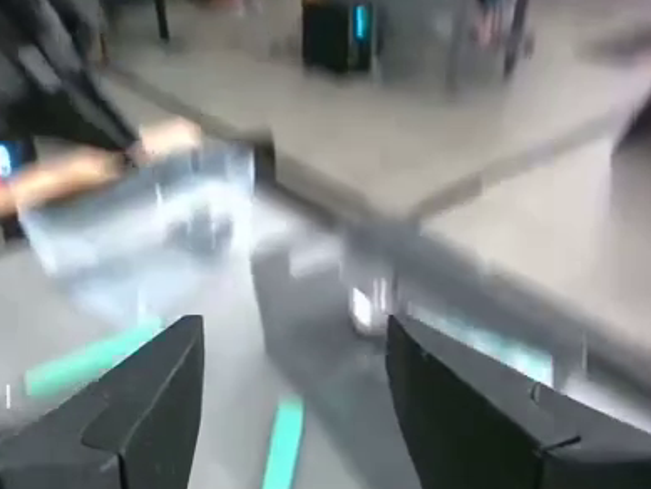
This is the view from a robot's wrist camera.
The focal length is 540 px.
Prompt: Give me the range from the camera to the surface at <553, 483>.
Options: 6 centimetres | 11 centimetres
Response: 6 centimetres

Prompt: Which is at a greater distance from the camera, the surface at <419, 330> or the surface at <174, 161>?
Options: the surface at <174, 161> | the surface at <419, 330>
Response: the surface at <174, 161>

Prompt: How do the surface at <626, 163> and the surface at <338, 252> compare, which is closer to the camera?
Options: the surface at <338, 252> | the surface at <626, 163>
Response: the surface at <338, 252>

